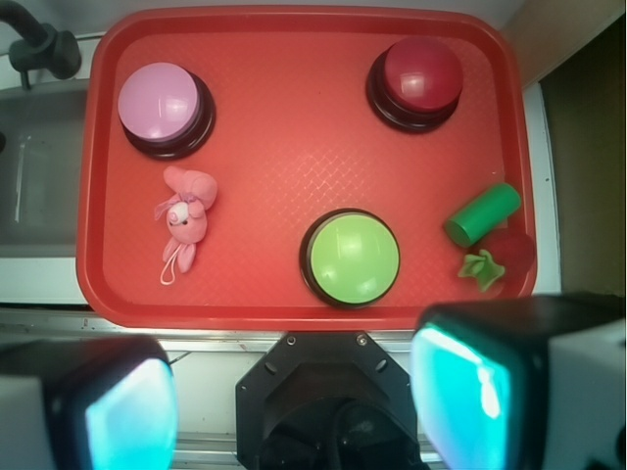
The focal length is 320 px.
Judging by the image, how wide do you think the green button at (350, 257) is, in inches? 2.8 in
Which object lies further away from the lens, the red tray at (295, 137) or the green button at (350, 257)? the red tray
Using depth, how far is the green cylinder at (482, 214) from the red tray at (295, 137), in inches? 7.0 in
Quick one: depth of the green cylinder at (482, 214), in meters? 0.270 m
